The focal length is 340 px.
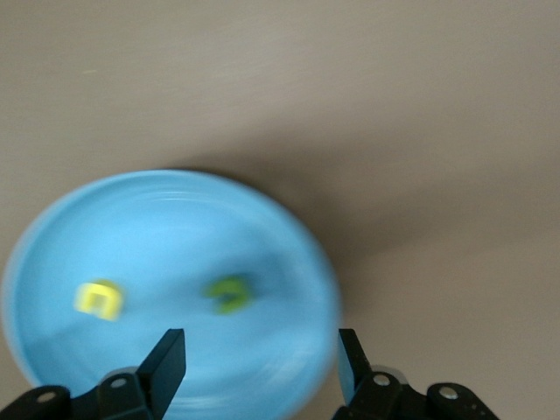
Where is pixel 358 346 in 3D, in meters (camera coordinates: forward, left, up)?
(0.137, -0.031, -0.053)

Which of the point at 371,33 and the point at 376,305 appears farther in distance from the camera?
the point at 376,305

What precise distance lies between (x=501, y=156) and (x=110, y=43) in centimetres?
24.4

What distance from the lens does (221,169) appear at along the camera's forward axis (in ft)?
0.677

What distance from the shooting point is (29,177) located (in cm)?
20.1

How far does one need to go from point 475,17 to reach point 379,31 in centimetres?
5.7

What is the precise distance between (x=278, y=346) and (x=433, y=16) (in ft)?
0.741

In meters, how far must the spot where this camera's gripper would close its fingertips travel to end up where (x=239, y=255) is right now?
0.064

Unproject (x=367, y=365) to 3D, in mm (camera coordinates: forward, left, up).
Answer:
(122, -31, -55)

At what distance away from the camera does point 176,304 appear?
0.220m

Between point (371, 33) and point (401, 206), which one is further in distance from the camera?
point (401, 206)

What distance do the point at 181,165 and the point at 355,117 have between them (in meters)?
0.109

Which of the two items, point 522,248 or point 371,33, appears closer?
point 371,33

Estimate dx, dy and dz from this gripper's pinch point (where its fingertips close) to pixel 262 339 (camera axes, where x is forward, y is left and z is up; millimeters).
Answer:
(66, 3, -23)

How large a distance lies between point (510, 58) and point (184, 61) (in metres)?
0.192

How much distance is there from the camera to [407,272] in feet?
0.764

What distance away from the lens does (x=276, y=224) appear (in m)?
0.204

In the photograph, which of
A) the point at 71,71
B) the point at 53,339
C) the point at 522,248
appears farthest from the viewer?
the point at 522,248

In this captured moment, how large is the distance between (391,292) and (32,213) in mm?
238

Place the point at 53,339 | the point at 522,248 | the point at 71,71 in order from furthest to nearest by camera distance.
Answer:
1. the point at 522,248
2. the point at 53,339
3. the point at 71,71

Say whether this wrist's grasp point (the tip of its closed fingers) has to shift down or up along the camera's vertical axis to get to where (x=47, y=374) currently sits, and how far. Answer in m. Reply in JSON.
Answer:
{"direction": "down", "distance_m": 0.038}

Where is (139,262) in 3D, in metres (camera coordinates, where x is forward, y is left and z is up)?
(0.212, 0.090, -0.031)

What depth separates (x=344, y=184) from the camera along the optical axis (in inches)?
8.42

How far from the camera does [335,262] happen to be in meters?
0.227

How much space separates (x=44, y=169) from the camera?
7.87 inches

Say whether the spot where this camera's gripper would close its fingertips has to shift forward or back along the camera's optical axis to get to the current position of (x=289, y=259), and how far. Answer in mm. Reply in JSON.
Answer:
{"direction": "forward", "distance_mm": 50}

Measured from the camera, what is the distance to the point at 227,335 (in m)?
0.228
